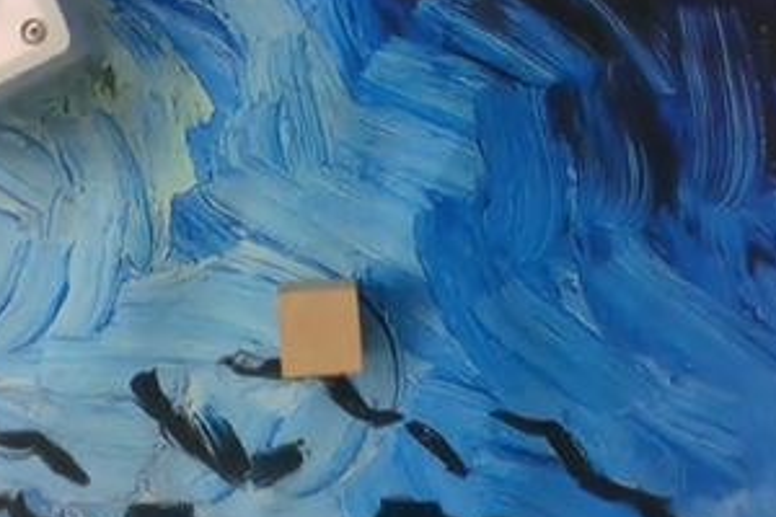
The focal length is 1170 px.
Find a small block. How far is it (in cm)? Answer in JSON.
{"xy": [316, 303], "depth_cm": 40.6}
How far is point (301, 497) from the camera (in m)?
0.437
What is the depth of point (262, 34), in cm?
42.6
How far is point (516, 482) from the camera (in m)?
0.438
